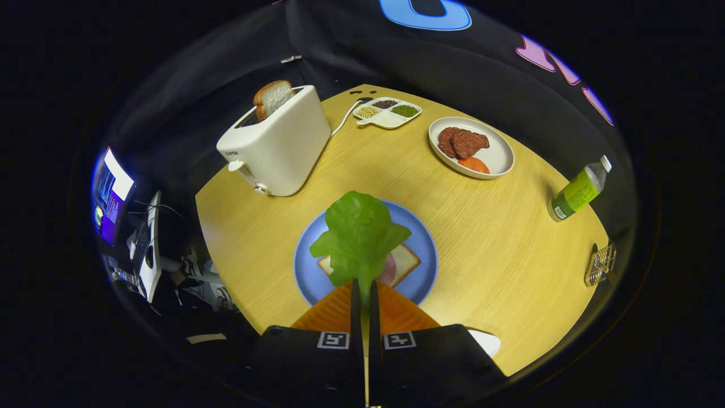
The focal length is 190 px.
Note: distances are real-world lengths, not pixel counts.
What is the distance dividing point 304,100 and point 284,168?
5.92 inches

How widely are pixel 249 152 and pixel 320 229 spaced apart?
0.168 m

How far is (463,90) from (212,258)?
84.2 centimetres

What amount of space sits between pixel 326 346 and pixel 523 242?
0.344 meters

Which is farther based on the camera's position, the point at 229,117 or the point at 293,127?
the point at 229,117

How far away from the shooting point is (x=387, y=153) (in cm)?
36.7

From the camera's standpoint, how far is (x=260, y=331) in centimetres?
21.3

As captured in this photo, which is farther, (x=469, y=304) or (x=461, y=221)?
(x=461, y=221)

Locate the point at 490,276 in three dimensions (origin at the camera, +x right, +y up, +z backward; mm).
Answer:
(189, -115, -225)

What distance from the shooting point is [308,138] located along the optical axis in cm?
32.1

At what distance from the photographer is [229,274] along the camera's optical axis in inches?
10.74

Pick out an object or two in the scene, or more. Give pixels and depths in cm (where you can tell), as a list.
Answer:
- leafy greens (359,236)
- bread (402,262): 22.9 cm
- table (499,250): 24.2 cm
- blue plate (422,238): 24.9 cm

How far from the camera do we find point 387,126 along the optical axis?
39.3cm

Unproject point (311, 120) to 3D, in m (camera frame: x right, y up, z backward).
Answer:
(-0.110, 0.202, -0.309)

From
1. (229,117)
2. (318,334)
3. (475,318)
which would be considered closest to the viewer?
(318,334)

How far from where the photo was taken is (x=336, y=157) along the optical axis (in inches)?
14.89

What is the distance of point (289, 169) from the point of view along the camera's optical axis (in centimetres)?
28.7

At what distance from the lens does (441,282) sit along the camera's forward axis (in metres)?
0.236
